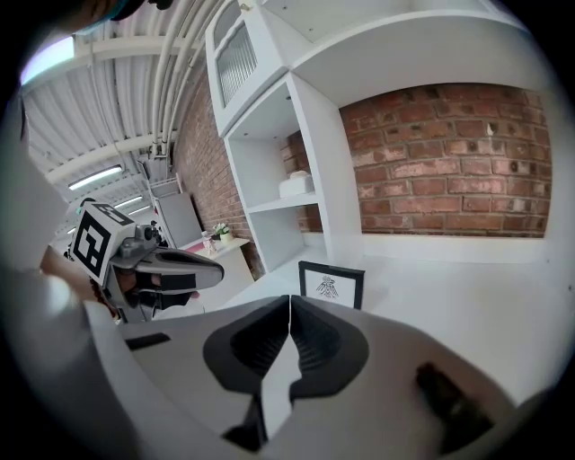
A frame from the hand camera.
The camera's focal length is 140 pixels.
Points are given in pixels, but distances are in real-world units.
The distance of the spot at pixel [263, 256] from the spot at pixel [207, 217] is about 175 cm.
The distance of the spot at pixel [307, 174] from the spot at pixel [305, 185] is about 7 cm.
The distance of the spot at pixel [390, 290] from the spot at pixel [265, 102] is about 54 cm.
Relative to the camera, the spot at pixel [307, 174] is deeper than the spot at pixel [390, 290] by 17 cm.
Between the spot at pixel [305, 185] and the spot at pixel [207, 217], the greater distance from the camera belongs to the spot at pixel [207, 217].
